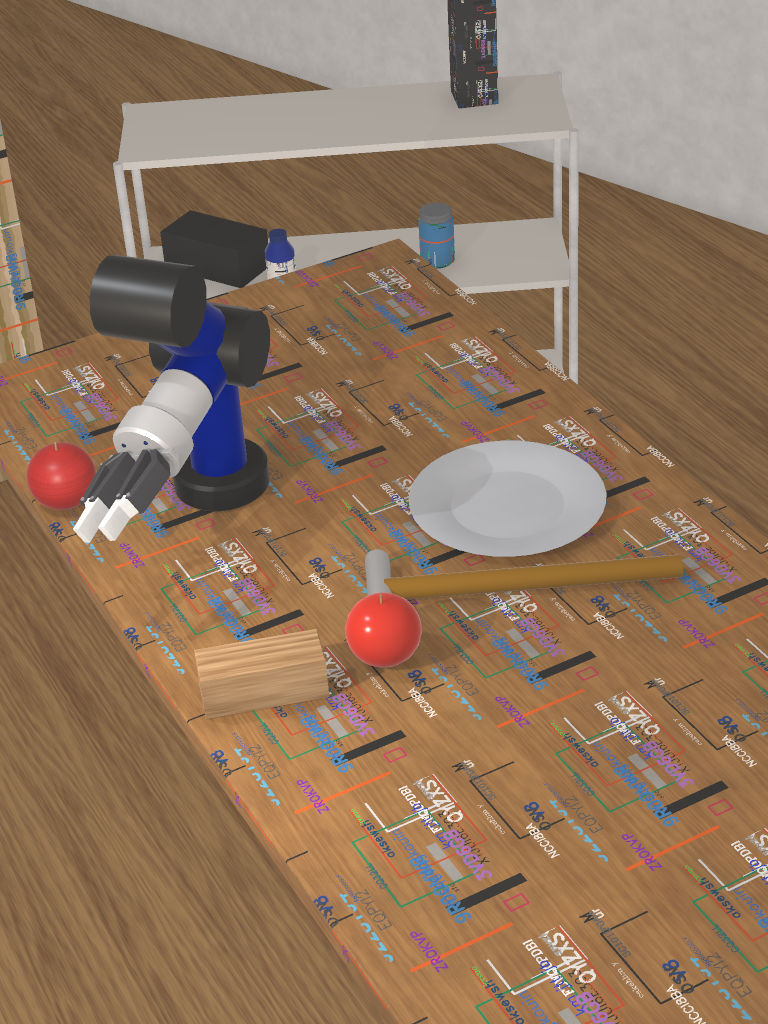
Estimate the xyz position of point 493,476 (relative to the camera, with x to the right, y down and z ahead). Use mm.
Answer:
(128, -41, 2269)

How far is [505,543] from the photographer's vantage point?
7.067 ft

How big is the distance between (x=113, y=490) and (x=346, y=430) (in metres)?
0.411

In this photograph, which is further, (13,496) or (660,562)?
(13,496)

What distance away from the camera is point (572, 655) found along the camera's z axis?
6.599ft

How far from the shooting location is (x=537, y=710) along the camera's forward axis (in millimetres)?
1947

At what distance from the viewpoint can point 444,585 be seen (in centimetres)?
208.4

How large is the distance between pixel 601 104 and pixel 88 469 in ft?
9.313

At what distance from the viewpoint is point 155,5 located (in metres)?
5.781

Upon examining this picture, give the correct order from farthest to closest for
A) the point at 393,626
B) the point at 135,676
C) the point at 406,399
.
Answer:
the point at 135,676 > the point at 406,399 > the point at 393,626

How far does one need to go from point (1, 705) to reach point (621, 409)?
1438 mm

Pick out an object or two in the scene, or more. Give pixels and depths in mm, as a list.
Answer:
- hammer (517, 576): 2085 mm

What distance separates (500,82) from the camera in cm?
335.2

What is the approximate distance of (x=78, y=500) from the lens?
2.244 metres

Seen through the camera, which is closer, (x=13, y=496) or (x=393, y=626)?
(x=393, y=626)

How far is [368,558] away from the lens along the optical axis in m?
2.126

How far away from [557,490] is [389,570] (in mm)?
247

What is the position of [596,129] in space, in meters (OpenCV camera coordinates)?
(0.527, -0.948, 4.821)
